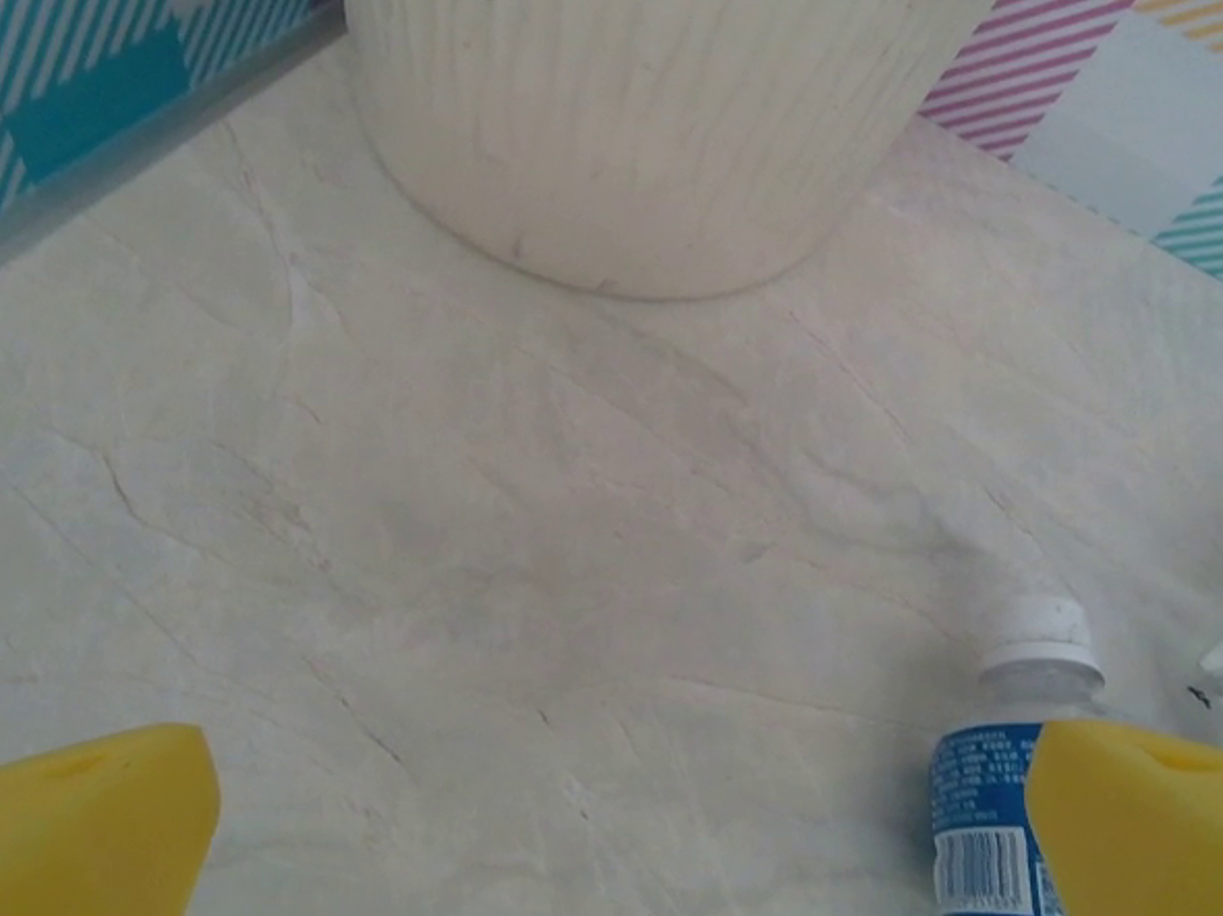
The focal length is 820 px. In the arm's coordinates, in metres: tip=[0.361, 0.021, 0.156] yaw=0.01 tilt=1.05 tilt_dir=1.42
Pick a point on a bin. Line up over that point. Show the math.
Bin: at (647, 104)
Spot straight below the gripper: (476, 882)
Error right in the image ≈ 0.021 m
Error up in the image ≈ 0.189 m
Image right, in the arm's axes = (cos(yaw), sin(yaw)) = (cos(0.01), sin(0.01)) = (1.000, 0.010)
Image up, in the arm's axes = (-sin(yaw), cos(yaw)) = (-0.010, 1.000)
Move = error right · image right + error up · image up = 0.021 · (1.000, 0.010) + 0.189 · (-0.010, 1.000) = (0.019, 0.189) m
New position = tip + move = (0.361, 0.021) + (0.019, 0.189) = (0.380, 0.210) m
Distance to move = √(0.019² + 0.189²) = 0.190 m
Lined up to begin with (within 0.02 m)? 0.190 ≥ 0.02, so no
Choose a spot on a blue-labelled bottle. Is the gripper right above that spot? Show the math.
Blue-labelled bottle: at (989, 809)
Spot straight below the gripper: (476, 882)
Error right in the image ≈ 0.119 m
Error up in the image ≈ 0.014 m
Image right, in the arm's axes = (cos(yaw), sin(yaw)) = (cos(0.01), sin(0.01)) = (1.000, 0.010)
Image up, in the arm's axes = (-sin(yaw), cos(yaw)) = (-0.010, 1.000)
Move = error right · image right + error up · image up = 0.119 · (1.000, 0.010) + 0.014 · (-0.010, 1.000) = (0.119, 0.015) m
New position = tip + move = (0.361, 0.021) + (0.119, 0.015) = (0.480, 0.036) m
Distance to move = √(0.119² + 0.015²) = 0.120 m
Lined up (within 0.02 m)? 0.120 ≥ 0.02, so no
